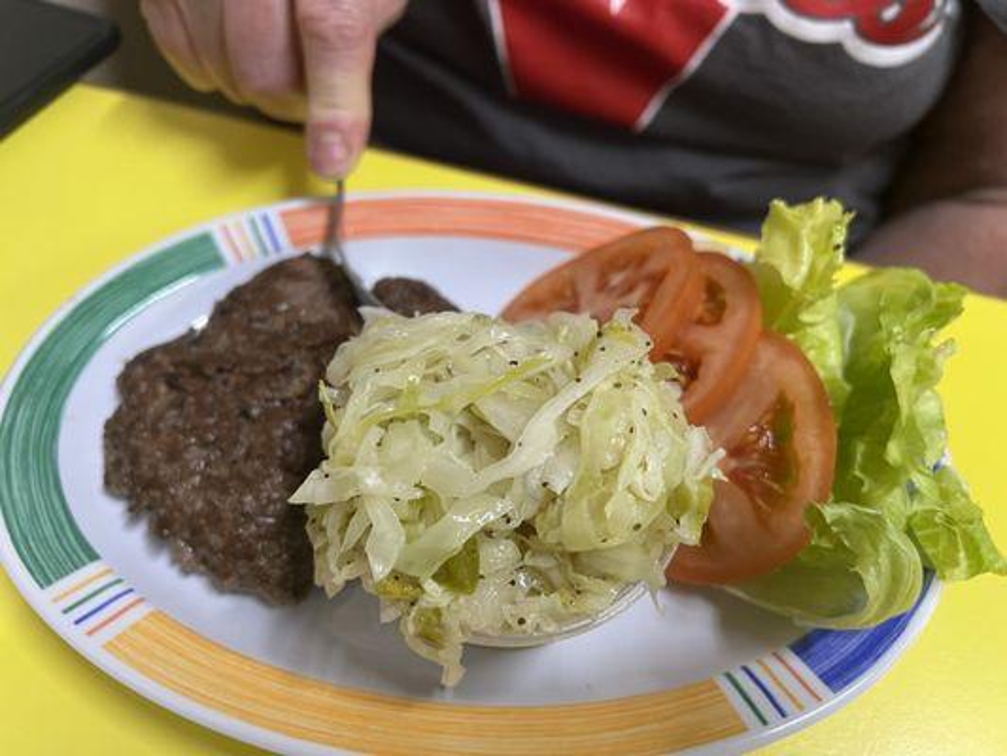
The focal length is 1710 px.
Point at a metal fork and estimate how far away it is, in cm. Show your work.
Position in the image: (337, 246)
Endpoints: (337, 182), (361, 303)
Span in the image = sqrt((361 - 337)^2 + (303 - 182)^2) = 123 px
True span ≈ 4.2 cm
Distance = focal length * true span / span in the image = 1710 * 4.2 / 123 = 58.4 cm
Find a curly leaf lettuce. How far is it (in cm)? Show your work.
Position in the image: (805, 282)
Endpoints: (794, 206), (834, 409)
Span in the image = sqrt((834 - 794)^2 + (409 - 206)^2) = 207 px
True span ≈ 6.3 cm
Distance = focal length * true span / span in the image = 1710 * 6.3 / 207 = 52.0 cm
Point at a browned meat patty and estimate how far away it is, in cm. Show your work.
Position in the image: (233, 429)
Endpoints: (195, 569), (282, 263)
Span in the image = sqrt((282 - 195)^2 + (569 - 263)^2) = 318 px
True span ≈ 9.3 cm
Distance = focal length * true span / span in the image = 1710 * 9.3 / 318 = 50.0 cm
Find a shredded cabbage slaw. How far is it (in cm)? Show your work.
Position in the image: (499, 473)
Endpoints: (291, 499), (718, 454)
Span in the image = sqrt((718 - 291)^2 + (499 - 454)^2) = 429 px
True span ≈ 11.1 cm
Distance = focal length * true span / span in the image = 1710 * 11.1 / 429 = 44.2 cm
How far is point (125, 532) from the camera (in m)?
0.49
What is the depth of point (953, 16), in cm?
65.2
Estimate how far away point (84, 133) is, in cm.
61.5
